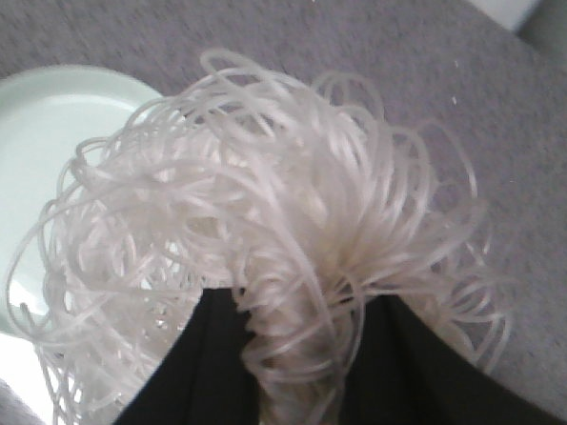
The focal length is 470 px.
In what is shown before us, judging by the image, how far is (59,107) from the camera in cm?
33.9

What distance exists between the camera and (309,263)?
0.346 feet

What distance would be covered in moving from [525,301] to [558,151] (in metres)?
0.136

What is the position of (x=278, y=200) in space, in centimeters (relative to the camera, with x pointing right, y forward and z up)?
(-0.1, 11.6, 0.3)

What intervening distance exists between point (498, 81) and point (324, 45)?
15.7cm

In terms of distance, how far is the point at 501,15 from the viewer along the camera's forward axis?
1.390 ft

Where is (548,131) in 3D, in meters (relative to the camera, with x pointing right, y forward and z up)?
(0.225, 0.399, 0.069)

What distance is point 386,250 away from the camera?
12.2 centimetres

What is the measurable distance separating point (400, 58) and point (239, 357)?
0.374 metres

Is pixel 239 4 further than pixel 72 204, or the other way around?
pixel 239 4

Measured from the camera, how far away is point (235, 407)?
0.073 metres

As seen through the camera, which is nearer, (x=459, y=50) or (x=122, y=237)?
(x=122, y=237)

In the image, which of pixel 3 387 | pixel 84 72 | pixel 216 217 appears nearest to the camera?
pixel 216 217

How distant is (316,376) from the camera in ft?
0.309

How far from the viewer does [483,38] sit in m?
0.422

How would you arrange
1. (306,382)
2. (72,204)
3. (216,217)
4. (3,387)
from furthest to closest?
(3,387) > (72,204) > (216,217) > (306,382)

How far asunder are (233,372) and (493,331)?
302 millimetres

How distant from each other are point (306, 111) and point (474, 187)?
0.278m

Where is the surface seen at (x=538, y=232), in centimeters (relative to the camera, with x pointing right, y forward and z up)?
(19.8, 36.7, -1.5)

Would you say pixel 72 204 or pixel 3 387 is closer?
pixel 72 204

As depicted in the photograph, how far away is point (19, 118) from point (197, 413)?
328mm

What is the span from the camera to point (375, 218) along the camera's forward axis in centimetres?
12.3

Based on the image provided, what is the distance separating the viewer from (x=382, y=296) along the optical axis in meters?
0.104
